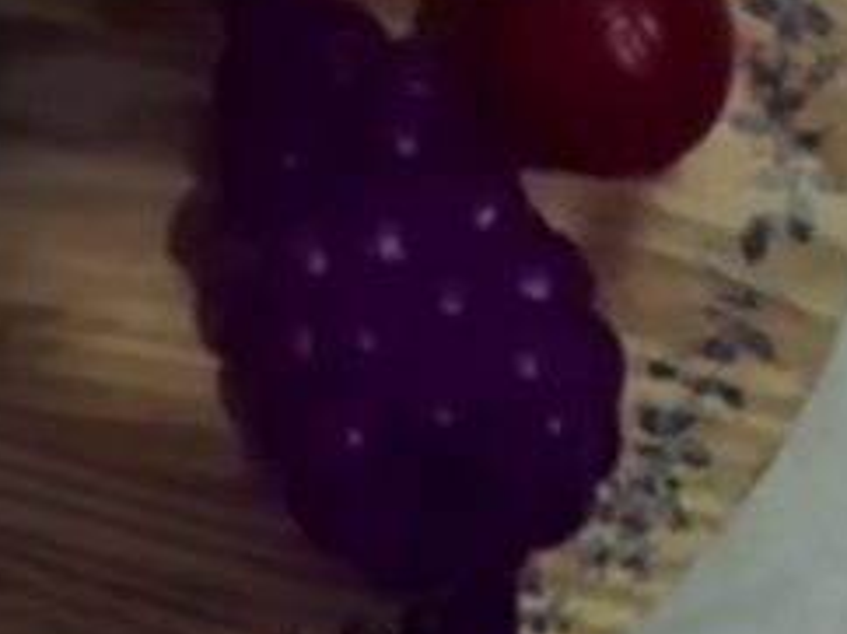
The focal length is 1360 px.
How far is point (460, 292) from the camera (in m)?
0.23
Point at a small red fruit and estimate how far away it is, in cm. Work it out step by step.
Pixel: (600, 26)
Edge pixels: (473, 16), (733, 73)
Size in the image = √((733 - 473)² + (73 - 16)²) = 266 px
Real size ≈ 4.7 cm
Depth = focal length × real size / size in the image = 1360 × 4.7 / 266 = 24.0 cm
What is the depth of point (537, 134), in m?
0.23
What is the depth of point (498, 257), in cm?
22.7
